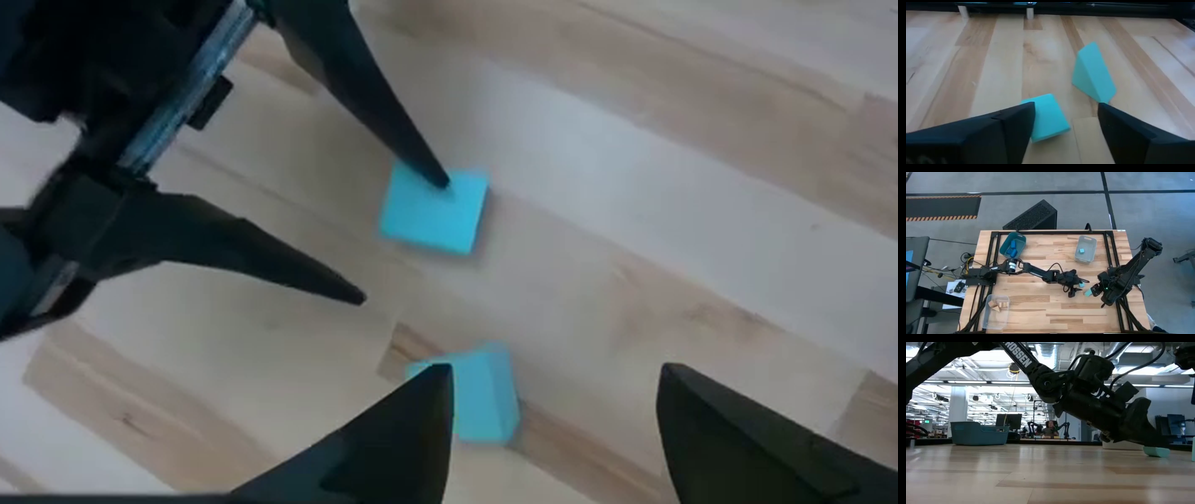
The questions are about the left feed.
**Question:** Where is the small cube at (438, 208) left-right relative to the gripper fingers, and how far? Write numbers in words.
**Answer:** left by four centimetres

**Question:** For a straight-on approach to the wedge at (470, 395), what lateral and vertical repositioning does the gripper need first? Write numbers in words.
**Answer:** left by two centimetres and down by four centimetres

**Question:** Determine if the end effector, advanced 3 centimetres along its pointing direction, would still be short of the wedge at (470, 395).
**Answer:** yes

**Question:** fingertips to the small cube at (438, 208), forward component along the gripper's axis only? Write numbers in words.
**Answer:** eleven centimetres

